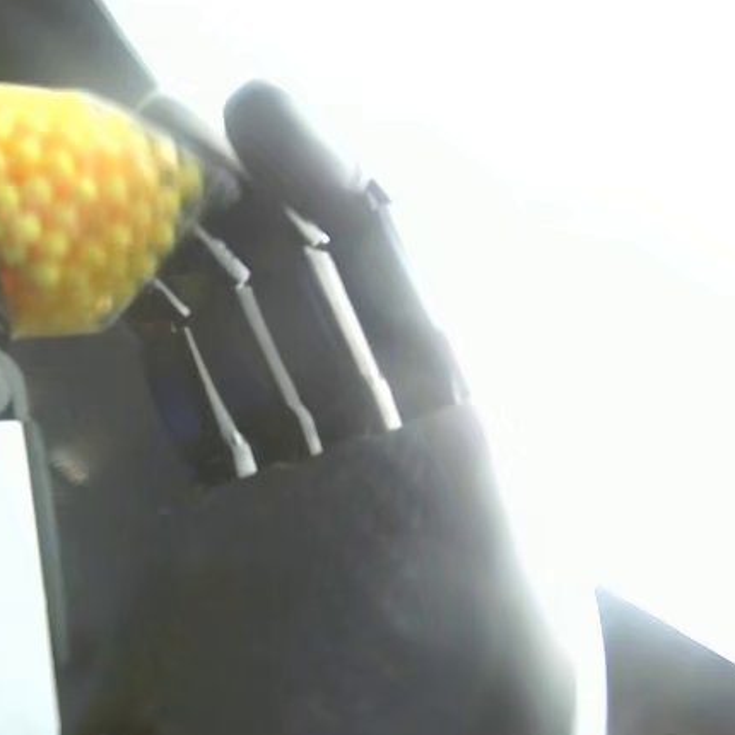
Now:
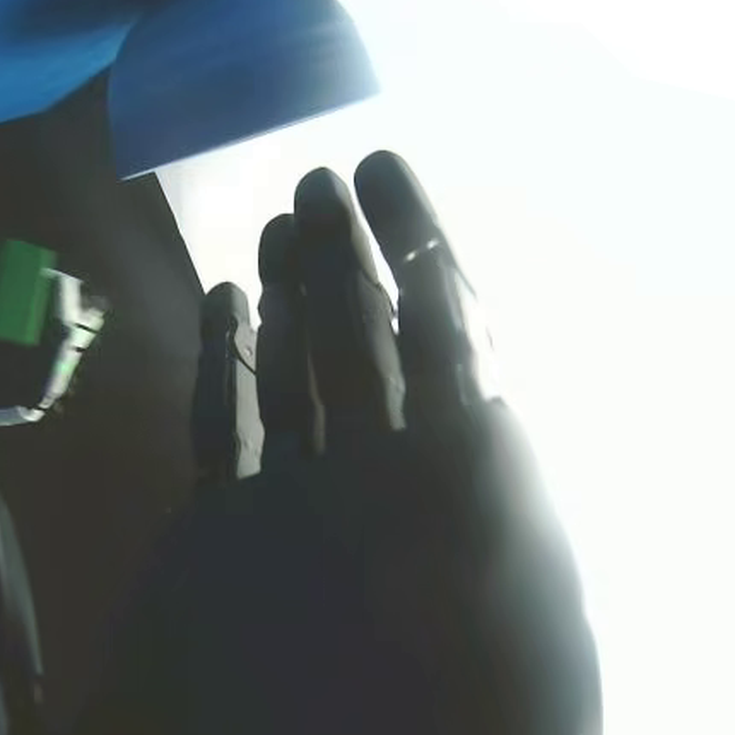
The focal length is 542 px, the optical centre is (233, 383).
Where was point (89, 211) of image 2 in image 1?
out of view
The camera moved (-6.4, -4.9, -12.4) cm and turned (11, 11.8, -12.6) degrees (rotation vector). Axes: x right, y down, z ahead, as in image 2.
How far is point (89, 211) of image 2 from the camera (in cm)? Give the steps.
Same point in image 1: out of view, so can't triangulate
Estimated depth ≈ 51.3 cm
